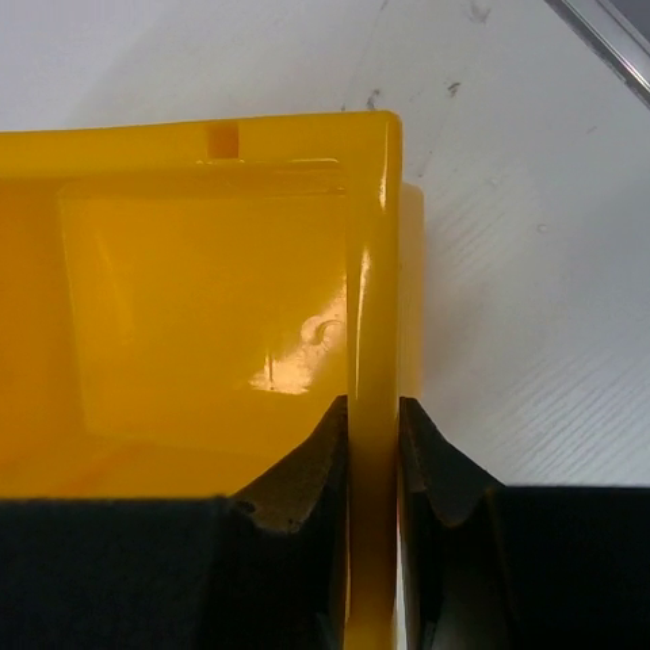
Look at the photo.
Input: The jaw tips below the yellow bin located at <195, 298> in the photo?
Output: Yes.
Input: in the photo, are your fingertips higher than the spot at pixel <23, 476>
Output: Yes.
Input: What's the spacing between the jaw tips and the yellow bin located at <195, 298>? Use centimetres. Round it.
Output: About 9 cm from the yellow bin located at <195, 298>.
